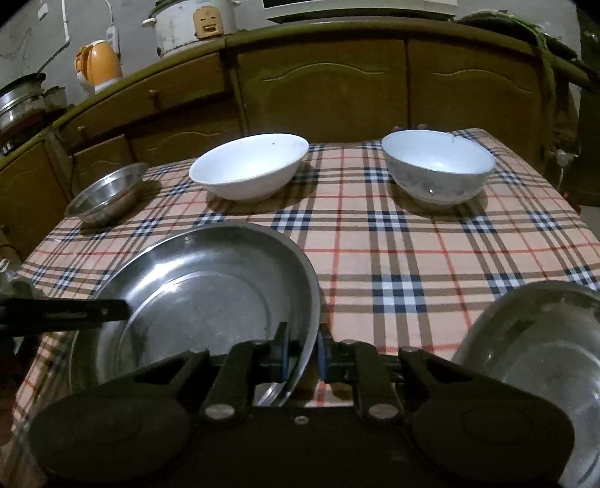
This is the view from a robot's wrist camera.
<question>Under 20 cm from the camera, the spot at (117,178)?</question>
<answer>No.</answer>
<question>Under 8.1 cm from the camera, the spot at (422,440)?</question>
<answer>Yes.</answer>
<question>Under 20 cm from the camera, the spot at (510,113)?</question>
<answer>No.</answer>
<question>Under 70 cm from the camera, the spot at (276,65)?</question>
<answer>Yes.</answer>
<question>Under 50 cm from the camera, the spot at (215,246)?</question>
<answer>Yes.</answer>
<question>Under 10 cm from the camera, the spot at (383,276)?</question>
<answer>No.</answer>
